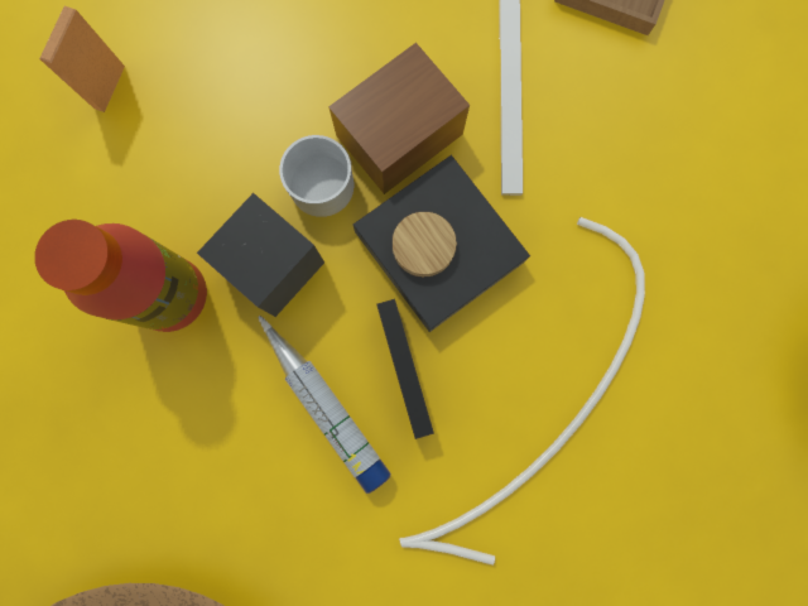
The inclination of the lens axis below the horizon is 82°.
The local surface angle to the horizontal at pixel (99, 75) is 90°.
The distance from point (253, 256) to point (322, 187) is 0.072 m.
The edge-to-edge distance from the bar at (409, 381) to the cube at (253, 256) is 0.041 m.
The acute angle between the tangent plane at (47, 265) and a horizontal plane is 0°.
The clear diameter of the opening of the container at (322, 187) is 0.037 m.
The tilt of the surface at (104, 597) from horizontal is 27°.
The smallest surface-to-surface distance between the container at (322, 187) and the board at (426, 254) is 0.016 m.
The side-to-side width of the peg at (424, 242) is 0.035 m.
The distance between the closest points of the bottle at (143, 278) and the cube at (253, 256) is 0.011 m.
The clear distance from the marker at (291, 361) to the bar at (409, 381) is 0.022 m.
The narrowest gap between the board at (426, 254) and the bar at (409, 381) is 0.006 m.
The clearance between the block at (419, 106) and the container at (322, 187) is 0.006 m.
